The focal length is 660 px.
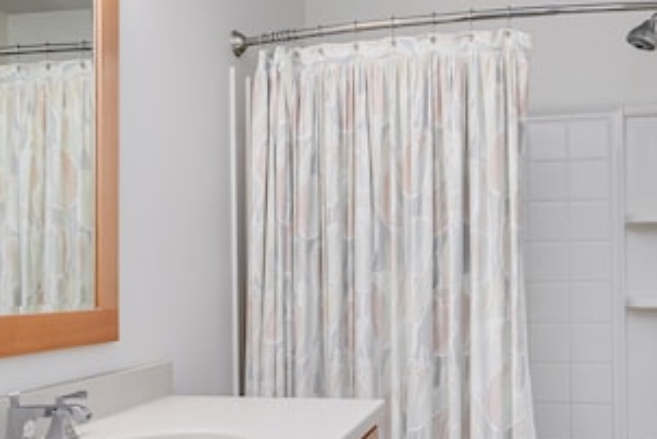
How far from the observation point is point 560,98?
2830mm

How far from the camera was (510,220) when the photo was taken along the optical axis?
75.5 inches

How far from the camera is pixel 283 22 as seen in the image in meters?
2.87

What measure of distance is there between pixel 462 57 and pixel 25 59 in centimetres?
118

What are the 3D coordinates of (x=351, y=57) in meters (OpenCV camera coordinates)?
(0.08, -0.50, 2.13)

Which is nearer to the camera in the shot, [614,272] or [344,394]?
[344,394]

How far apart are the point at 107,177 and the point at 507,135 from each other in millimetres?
1110

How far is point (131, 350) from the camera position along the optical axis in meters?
1.66

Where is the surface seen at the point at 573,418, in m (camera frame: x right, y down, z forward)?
(1.05, 0.85, 2.67)

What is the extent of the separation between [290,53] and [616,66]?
1464 mm

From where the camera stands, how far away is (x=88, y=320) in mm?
1493

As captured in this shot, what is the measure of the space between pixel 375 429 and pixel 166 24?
1.23 meters

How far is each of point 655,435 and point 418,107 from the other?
1.74m

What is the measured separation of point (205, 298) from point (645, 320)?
1.82 meters

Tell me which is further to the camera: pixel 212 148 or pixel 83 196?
pixel 212 148

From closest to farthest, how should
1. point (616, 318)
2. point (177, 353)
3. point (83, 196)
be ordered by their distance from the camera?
1. point (83, 196)
2. point (177, 353)
3. point (616, 318)

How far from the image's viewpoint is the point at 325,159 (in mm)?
2085

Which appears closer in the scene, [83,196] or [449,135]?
[83,196]

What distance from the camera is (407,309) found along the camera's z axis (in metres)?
1.95

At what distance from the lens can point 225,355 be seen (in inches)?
84.3

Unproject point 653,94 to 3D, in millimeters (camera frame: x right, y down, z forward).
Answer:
(1361, -517, 2702)

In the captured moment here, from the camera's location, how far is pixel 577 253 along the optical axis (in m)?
2.74

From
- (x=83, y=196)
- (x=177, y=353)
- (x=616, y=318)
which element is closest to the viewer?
(x=83, y=196)
